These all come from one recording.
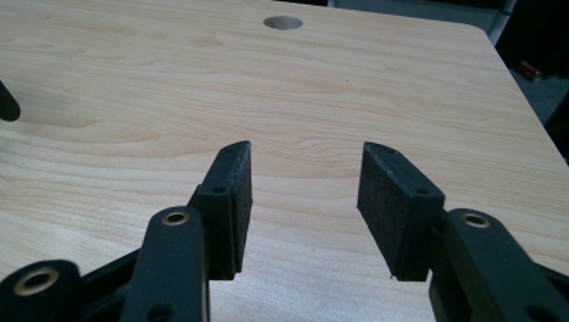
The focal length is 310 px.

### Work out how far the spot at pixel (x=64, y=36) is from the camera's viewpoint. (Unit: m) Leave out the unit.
0.334

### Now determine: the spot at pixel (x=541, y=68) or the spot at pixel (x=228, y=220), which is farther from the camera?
spot at pixel (x=541, y=68)

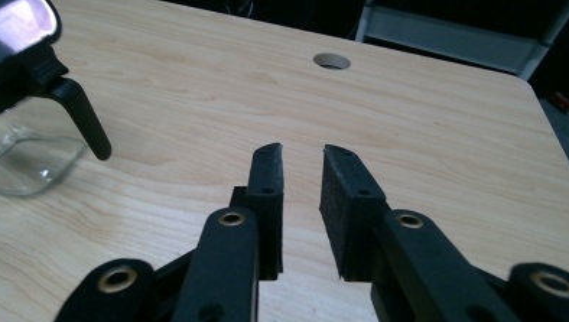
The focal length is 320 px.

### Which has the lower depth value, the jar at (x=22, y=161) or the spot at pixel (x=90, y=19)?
jar at (x=22, y=161)

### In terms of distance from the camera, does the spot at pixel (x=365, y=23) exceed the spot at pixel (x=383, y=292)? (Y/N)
Y

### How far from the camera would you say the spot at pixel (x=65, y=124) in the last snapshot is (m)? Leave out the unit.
0.272

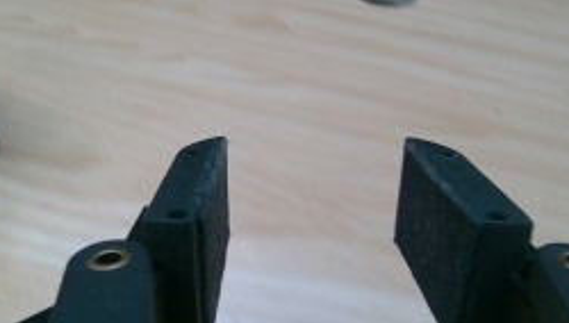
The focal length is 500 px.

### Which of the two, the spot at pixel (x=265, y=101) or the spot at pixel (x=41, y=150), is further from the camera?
spot at pixel (x=265, y=101)

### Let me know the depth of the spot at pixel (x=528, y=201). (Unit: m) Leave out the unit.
0.223

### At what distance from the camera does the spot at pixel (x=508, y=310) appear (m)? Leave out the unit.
0.075

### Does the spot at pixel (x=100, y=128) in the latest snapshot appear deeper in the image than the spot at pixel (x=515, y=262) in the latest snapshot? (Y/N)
Y

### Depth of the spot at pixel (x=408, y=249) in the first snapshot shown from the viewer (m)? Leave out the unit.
0.077

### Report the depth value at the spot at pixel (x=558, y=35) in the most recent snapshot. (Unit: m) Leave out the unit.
0.345

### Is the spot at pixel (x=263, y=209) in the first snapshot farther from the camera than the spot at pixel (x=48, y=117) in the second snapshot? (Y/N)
N

